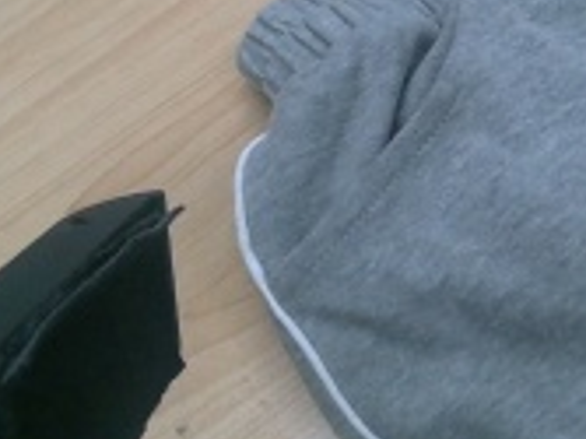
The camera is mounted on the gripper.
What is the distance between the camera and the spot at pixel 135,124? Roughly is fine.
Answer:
Around 26 cm
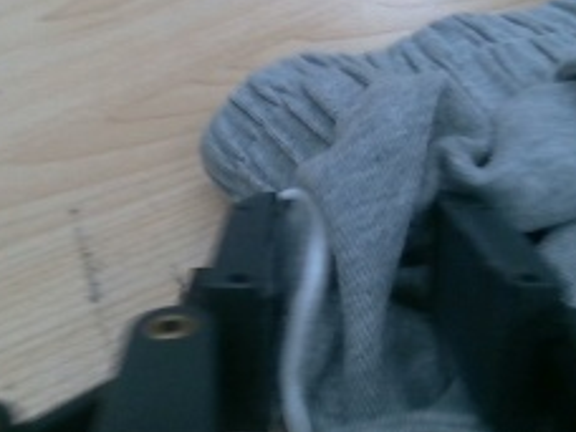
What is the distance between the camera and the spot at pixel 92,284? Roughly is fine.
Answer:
Around 14 cm
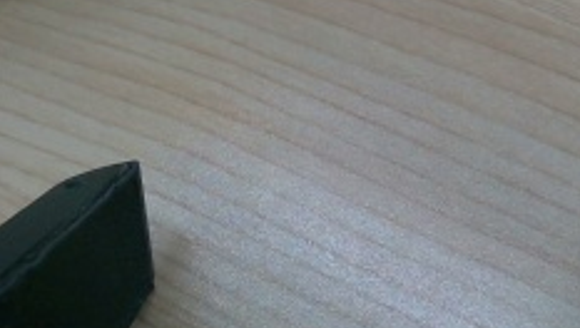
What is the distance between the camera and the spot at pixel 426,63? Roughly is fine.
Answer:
Around 12 cm
